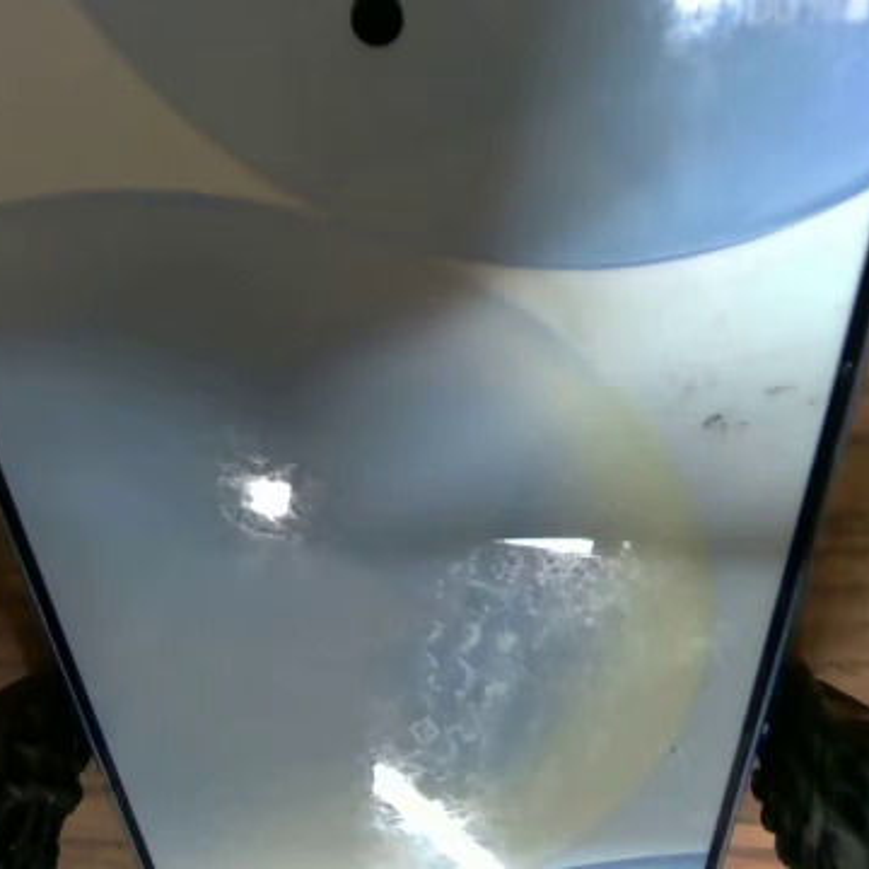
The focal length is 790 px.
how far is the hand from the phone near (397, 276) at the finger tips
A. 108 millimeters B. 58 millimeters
B
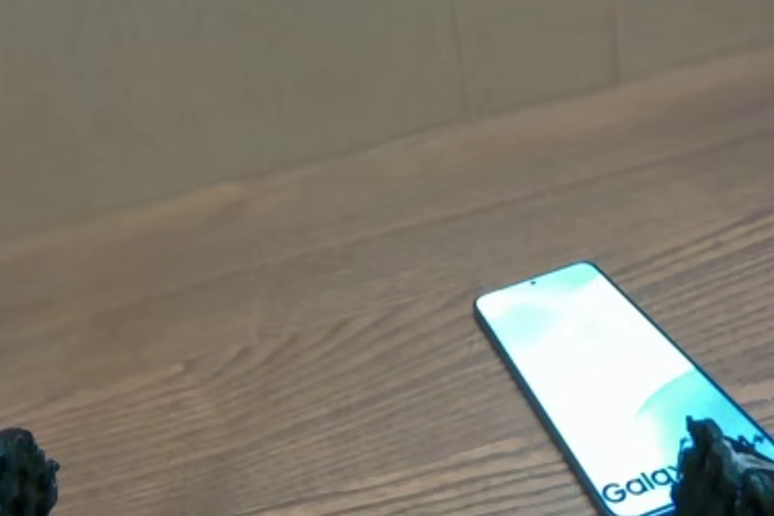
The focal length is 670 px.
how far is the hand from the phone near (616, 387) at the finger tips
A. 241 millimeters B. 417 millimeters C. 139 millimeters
A
